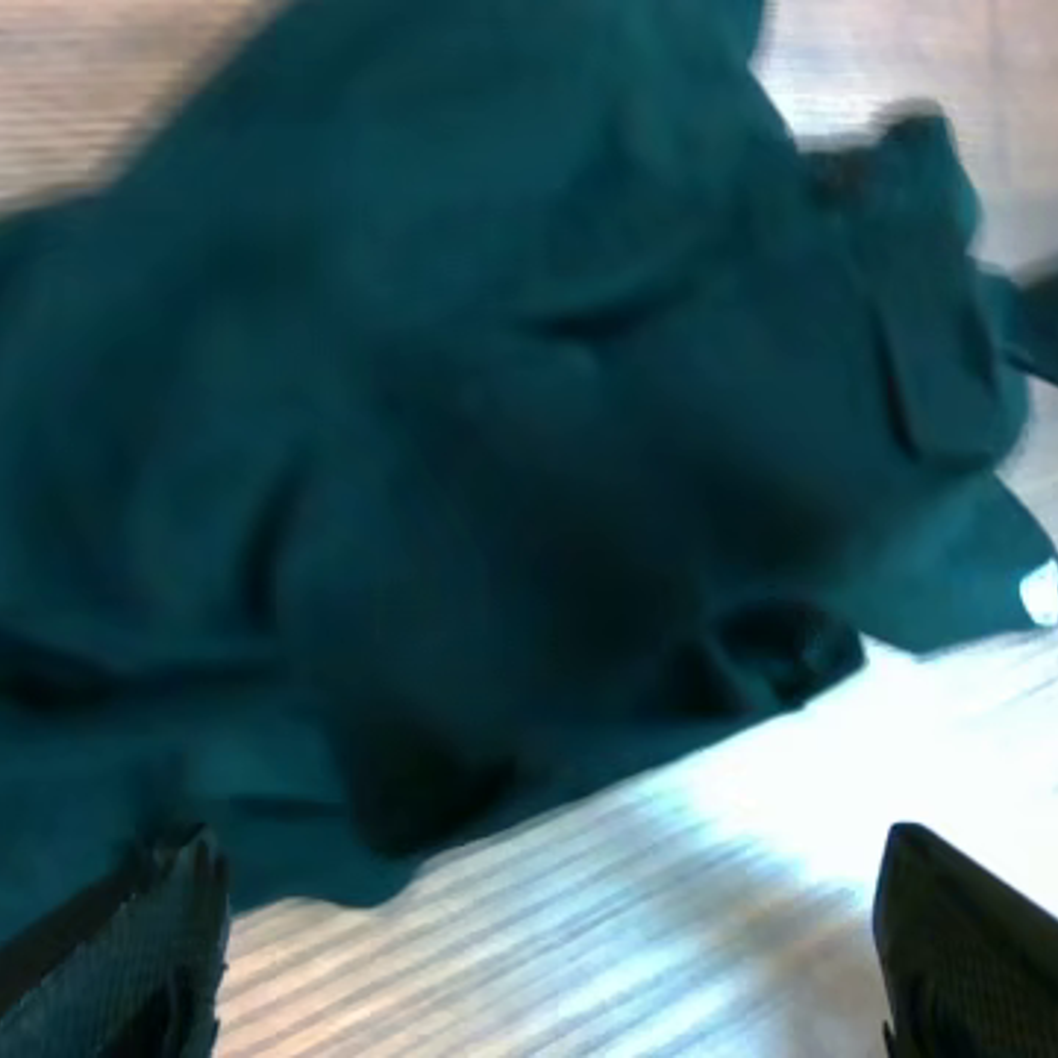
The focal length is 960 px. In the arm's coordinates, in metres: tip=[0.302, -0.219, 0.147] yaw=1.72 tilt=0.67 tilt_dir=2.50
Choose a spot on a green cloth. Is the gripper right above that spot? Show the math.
Green cloth: pixel (295, 498)
Where the gripper would land: (236, 664)
Gap right in the image ≈ 0.013 m
Gap up in the image ≈ 0.040 m
Image right, in the arm's axes = (cos(yaw), sin(yaw)) = (cos(1.72), sin(1.72)) = (-0.149, 0.989)
Image up, in the arm's axes = (-sin(yaw), cos(yaw)) = (-0.989, -0.149)
Move = gap right × image right + gap up × image up = 0.013 × (-0.149, 0.989) + 0.040 × (-0.989, -0.149) = (-0.041, 0.007) m
New position = tip + move = (0.302, -0.219) + (-0.041, 0.007) = (0.261, -0.212) m
Length of the move = √((-0.041)² + 0.007²) = 0.042 m
Lined up (within 0.02 m)? 0.042 ≥ 0.02, so no
